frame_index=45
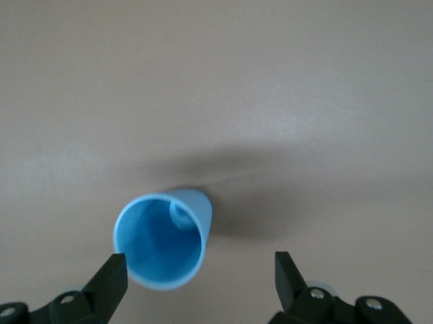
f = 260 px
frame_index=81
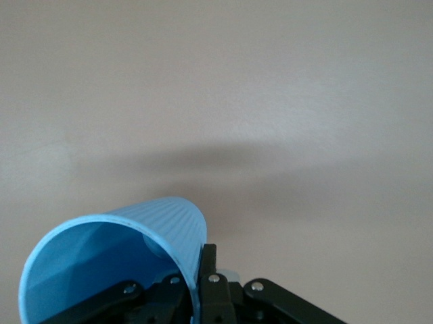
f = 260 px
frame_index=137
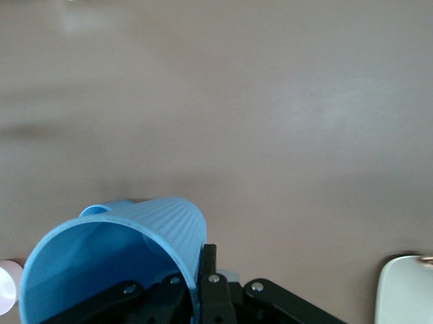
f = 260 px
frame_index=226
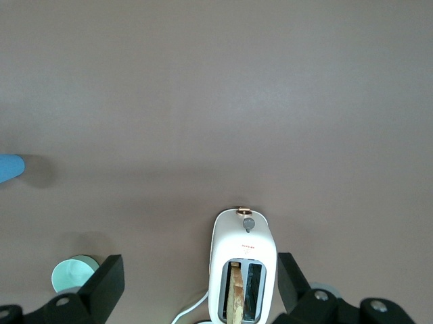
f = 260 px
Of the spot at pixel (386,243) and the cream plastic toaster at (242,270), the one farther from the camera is the spot at pixel (386,243).
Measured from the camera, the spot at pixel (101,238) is 69.8 cm away.
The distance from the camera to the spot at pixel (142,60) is 62.2 cm.
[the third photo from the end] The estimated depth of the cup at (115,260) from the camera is 17.5 cm.
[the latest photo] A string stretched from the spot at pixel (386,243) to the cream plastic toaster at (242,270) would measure 41.0 cm.
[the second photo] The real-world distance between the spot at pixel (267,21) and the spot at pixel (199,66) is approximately 9.6 cm.
